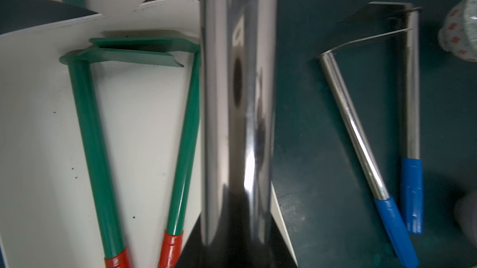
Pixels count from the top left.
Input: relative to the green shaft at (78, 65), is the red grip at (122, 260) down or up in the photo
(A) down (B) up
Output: (A)
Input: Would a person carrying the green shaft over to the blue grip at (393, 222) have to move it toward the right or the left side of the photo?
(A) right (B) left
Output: (A)
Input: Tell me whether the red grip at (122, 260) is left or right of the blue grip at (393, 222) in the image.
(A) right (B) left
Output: (B)
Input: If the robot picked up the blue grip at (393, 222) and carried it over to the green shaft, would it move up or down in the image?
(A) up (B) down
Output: (A)
